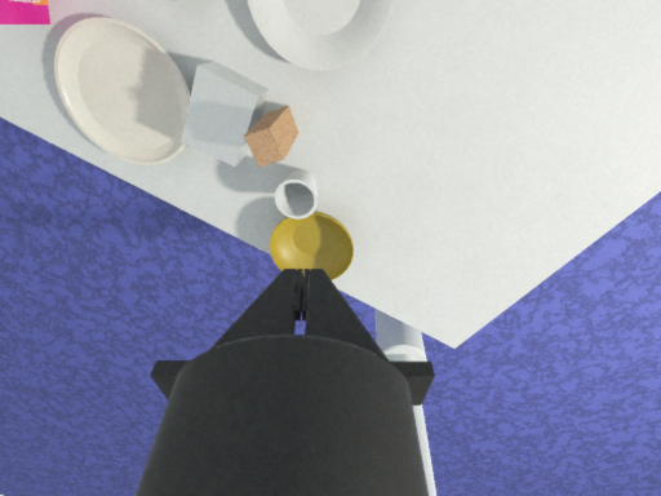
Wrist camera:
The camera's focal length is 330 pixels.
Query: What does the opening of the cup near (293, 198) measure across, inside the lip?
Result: approx. 46 mm
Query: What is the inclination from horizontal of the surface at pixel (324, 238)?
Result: approx. 0°
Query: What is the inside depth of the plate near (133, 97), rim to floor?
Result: approx. 10 mm
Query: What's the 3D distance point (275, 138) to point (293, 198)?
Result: approx. 128 mm
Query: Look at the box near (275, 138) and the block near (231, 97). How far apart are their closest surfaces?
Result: approx. 7 mm
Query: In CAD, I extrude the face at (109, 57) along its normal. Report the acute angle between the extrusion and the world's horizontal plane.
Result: approx. 90°
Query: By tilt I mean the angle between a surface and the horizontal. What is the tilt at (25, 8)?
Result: approx. 90°
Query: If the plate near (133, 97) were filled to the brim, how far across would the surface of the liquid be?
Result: approx. 154 mm
